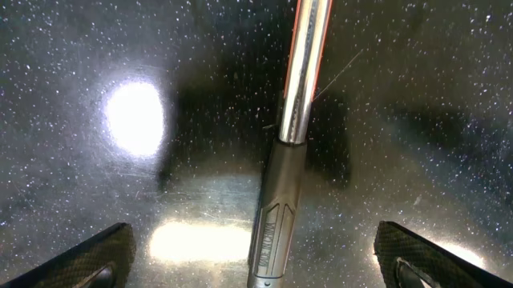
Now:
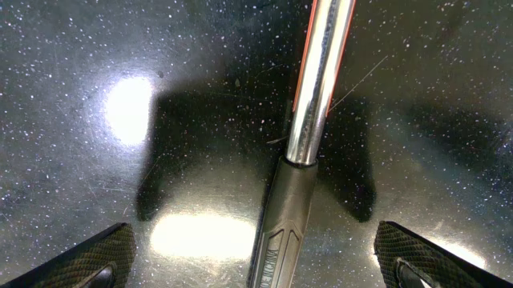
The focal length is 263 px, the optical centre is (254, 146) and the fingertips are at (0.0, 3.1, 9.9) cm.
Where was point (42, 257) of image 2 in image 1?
[61, 241]
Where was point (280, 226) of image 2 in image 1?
[275, 201]
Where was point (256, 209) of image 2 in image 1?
[254, 189]
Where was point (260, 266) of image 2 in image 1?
[259, 240]
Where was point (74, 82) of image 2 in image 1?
[94, 78]
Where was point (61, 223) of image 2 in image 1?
[79, 207]
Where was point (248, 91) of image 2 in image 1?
[245, 82]
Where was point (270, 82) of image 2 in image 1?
[264, 74]
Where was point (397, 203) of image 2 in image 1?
[380, 180]
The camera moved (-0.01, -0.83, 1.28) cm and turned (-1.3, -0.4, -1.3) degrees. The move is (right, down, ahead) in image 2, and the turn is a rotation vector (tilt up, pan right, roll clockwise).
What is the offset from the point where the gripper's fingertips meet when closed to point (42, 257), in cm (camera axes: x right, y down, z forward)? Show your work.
In image 1: (61, 241)
Lens distortion: small
With the camera's turn undone = (61, 241) rotated by (1.3, 0.4, 1.3) degrees = (63, 230)
Disparity in y = 230 - 257 = -27 px
Pixels from centre = 230 - 146 = 84 px
Depth = (focal length · move down - pixels from centre · move ahead) / disparity = (263 · (-0.83) - 84 · 1.28) / (-27) = (-218.29 - 107.52) / (-27) = -325.81 / (-27) = 12.1 cm
Right of the camera ≈ -9.9 cm
Down from the camera ≈ 5.2 cm
Offset = (right, down, depth) - fingertips = (-9.9, 5.2, 12.1) - (0.0, 3.1, 9.9) = (-9.9, 2.1, 2.2) cm
If I closed now, would that point be between the fingertips? no
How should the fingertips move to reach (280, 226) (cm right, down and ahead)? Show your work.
In image 1: (275, 201)
Lens distortion: small
With the camera's turn undone = (275, 201) rotated by (1.3, 0.4, 1.3) degrees = (276, 195)
Disparity in y = 195 - 226 = -31 px
Pixels from centre = 195 - 146 = 49 px
Depth = (focal length · move down - pixels from centre · move ahead) / disparity = (263 · (-0.83) - 49 · 1.28) / (-31) = (-218.29 - 62.72) / (-31) = -281.01 / (-31) = 9.1 cm
Right of the camera = (x - centre x) · depth / focal length = (280 - 254) · 9.1 / 263 = 0.9 cm
Down from the camera = (y - centre y) · depth / focal length = (226 - 146) · 9.1 / 263 = 2.8 cm
Offset = (right, down, depth) - fingertips = (0.9, 2.8, 9.1) - (0.0, 3.1, 9.9) = (0.9, -0.3, -0.8) cm
If I closed now, would that point be between the fingertips? yes
